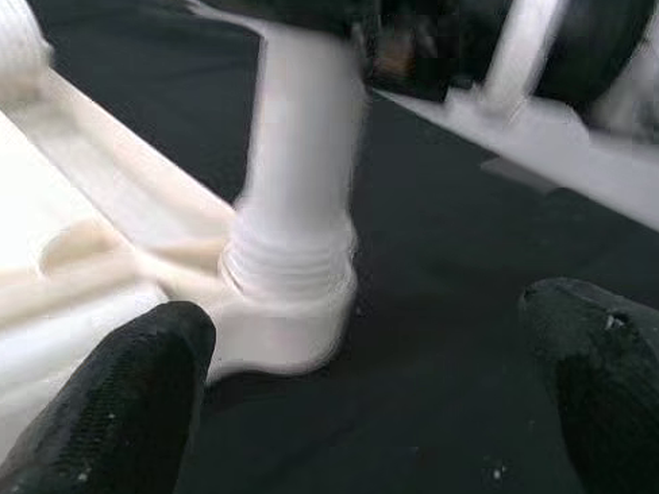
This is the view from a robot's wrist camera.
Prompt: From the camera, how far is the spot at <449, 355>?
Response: About 25.1 centimeters

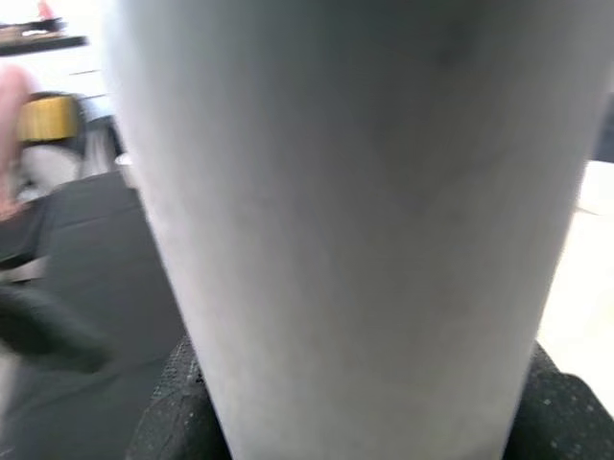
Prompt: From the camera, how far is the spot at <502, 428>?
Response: About 6.1 centimeters

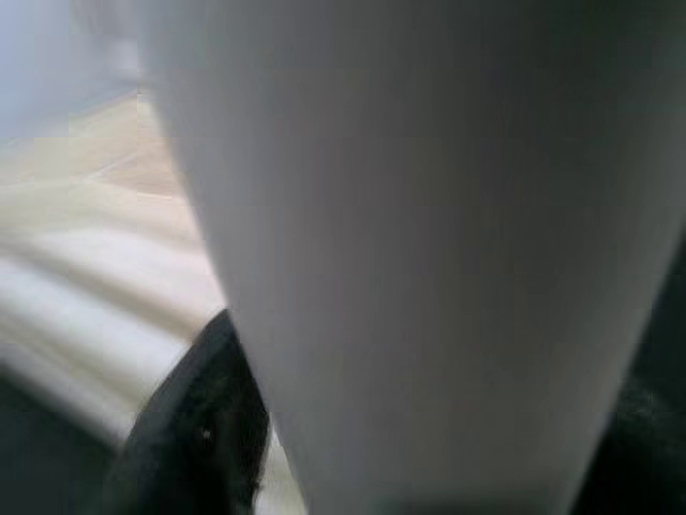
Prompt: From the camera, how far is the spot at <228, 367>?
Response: About 6.5 centimeters

